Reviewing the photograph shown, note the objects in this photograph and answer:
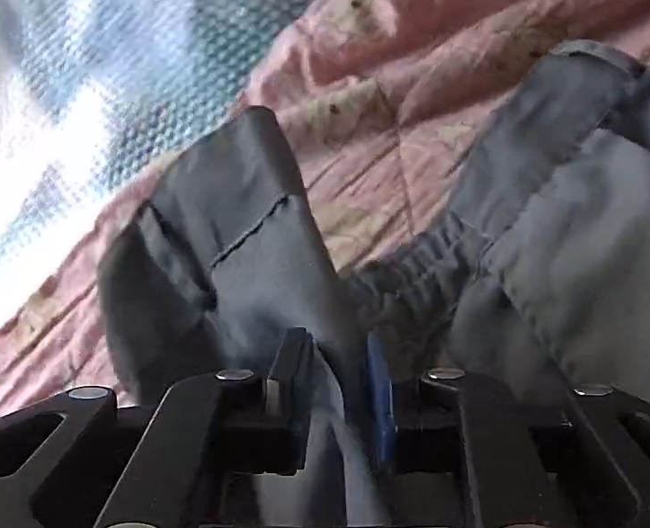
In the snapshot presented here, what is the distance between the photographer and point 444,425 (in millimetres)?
89

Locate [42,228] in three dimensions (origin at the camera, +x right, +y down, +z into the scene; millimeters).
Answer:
(-269, -31, 600)

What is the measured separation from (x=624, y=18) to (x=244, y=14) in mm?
328

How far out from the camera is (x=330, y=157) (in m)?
0.44

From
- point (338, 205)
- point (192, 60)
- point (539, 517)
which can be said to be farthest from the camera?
point (192, 60)

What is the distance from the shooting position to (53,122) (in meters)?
0.64

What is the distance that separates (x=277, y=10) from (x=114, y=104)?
0.593 feet

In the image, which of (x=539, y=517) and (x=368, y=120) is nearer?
(x=539, y=517)

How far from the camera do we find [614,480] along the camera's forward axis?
0.07 m

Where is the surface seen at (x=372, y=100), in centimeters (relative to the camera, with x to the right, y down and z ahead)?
(3.2, -10.9, 43.8)

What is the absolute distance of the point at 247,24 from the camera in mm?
559

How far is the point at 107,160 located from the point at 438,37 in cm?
33.1

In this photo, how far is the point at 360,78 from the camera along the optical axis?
44.8cm

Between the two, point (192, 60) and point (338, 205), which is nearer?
point (338, 205)

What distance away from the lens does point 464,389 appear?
9.4 centimetres

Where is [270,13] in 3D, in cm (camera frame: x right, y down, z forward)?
(-4.8, -21.7, 55.4)

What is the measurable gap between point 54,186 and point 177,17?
20.2cm

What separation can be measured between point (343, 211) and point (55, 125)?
375 mm

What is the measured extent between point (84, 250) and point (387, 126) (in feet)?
0.86

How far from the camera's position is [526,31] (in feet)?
1.28

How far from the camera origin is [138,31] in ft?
1.94

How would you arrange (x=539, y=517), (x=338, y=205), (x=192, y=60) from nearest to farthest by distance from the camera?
(x=539, y=517) → (x=338, y=205) → (x=192, y=60)
